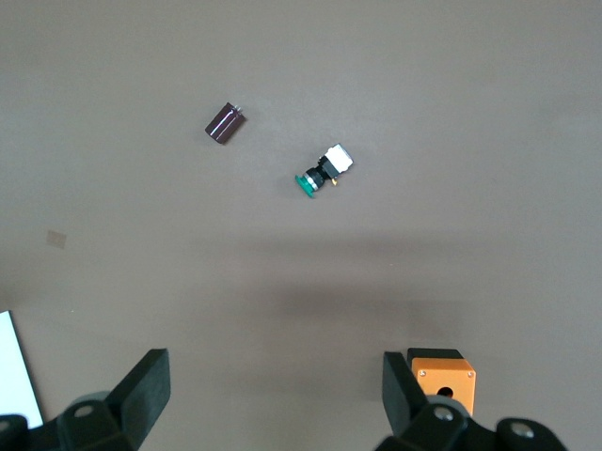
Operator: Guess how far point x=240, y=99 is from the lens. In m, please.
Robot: 0.513 m
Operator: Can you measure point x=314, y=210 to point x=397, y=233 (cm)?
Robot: 12.4 cm
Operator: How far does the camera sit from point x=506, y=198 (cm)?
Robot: 51.1 cm
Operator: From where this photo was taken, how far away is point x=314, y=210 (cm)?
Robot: 52.8 cm
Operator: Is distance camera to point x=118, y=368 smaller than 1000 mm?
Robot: yes
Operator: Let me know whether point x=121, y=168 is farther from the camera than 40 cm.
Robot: yes
